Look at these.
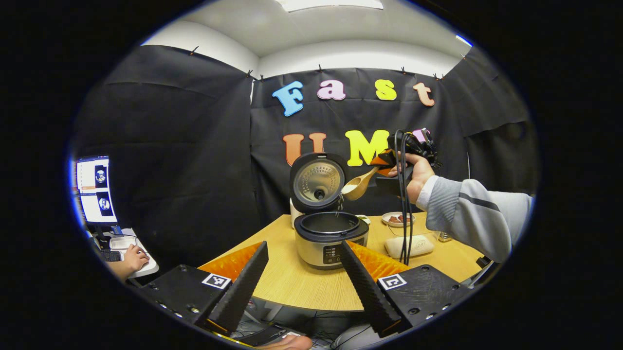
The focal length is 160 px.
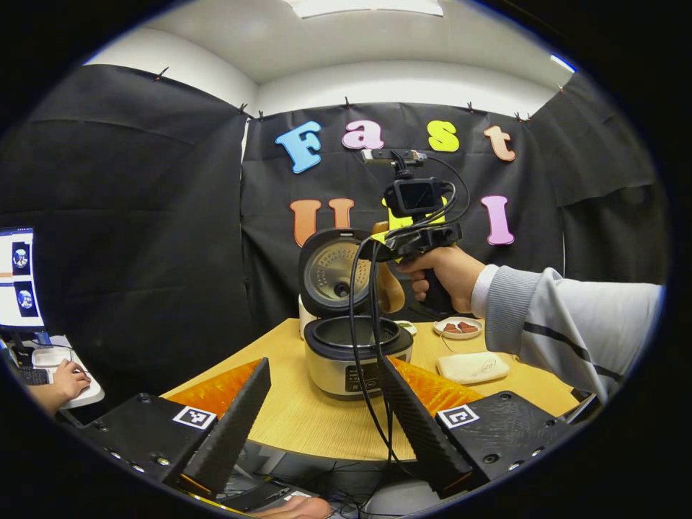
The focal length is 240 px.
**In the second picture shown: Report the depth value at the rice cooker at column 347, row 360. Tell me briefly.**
36.8 cm from the camera.

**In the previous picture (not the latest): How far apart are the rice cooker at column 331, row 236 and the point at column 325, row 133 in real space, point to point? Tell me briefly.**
~86.3 cm

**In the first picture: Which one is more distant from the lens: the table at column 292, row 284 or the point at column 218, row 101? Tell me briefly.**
The point at column 218, row 101 is the farther one.

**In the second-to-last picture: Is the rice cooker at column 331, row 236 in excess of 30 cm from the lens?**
yes

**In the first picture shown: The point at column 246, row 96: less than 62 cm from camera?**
no

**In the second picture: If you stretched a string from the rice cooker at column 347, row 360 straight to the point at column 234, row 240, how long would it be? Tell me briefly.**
Around 92.6 cm.

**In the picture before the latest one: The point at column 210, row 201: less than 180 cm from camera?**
yes

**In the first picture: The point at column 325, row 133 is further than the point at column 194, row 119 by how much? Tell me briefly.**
About 38.9 cm further away.

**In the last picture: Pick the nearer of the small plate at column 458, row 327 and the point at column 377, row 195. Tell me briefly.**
The small plate at column 458, row 327 is in front.

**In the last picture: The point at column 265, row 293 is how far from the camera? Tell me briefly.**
It's roughly 110.2 cm from the lens.

